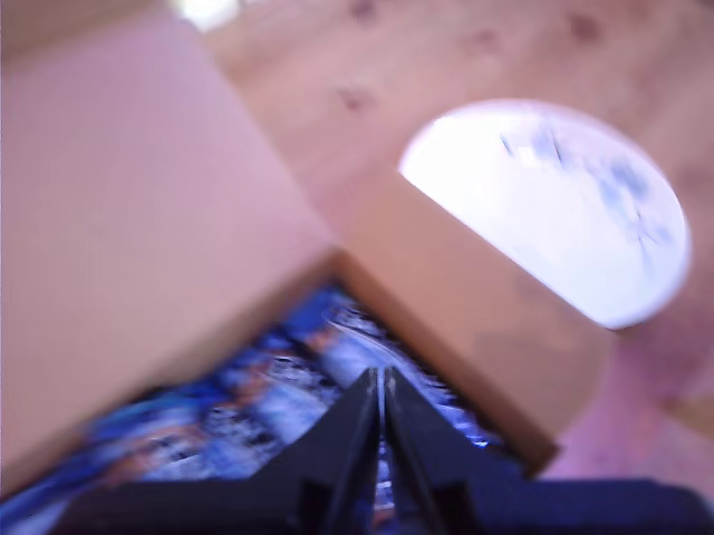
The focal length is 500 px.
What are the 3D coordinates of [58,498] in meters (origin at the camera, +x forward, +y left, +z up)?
(0.209, 0.127, -0.093)

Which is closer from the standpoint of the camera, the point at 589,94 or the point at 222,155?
the point at 222,155

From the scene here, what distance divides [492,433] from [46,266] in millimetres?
213

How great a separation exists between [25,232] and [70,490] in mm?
109

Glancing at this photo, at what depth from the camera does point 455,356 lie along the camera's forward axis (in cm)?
23.2

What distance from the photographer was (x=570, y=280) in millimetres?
347

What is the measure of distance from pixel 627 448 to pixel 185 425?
24.4cm

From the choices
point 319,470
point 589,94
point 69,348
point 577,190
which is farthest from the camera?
point 589,94

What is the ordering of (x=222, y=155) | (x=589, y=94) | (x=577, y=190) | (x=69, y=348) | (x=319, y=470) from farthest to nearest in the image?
(x=589, y=94)
(x=577, y=190)
(x=222, y=155)
(x=69, y=348)
(x=319, y=470)

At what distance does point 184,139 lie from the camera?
241 mm

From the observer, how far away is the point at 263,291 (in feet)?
0.815

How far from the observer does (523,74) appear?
48.8 centimetres

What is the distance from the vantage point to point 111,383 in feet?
0.717

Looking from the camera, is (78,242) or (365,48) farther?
(365,48)

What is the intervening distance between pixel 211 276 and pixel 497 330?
13.4 centimetres

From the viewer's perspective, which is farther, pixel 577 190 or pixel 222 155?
pixel 577 190

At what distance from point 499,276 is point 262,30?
42.0cm

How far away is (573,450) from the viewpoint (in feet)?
0.960

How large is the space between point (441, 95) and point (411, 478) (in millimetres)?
432

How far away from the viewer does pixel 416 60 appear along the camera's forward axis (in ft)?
1.626

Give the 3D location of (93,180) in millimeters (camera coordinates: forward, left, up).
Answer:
(223, 119, 41)

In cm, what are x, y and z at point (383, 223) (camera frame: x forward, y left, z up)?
(24.9, -0.9, 2.5)

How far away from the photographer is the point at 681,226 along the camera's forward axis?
0.339 metres
